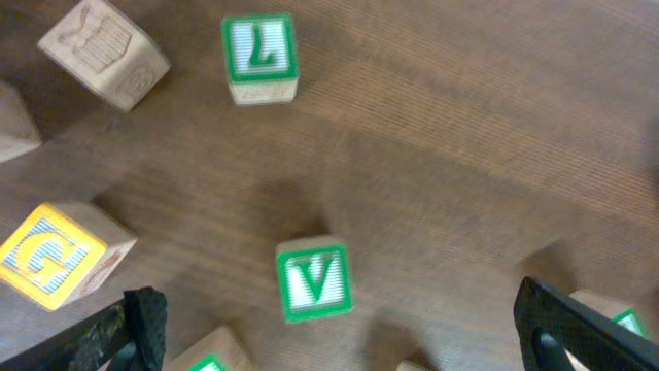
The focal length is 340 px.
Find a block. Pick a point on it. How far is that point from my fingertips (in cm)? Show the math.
Where the fingertips would meet: at (326, 304), depth ≈ 9.5 cm
Block: at (97, 44), depth ≈ 13.5 cm
Ahead = object depth - fingertip depth = 13.5 - 9.5 = 4.0 cm
Right of the fingertips ≈ -9.4 cm
Down from the fingertips ≈ -9.1 cm
Total distance = √(ahead² + right² + down²) = √(4.0² + (-9.4)² + (-9.1)²) = 13.7 cm
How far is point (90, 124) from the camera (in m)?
0.16
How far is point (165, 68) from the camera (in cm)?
16.5
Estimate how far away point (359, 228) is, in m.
0.18
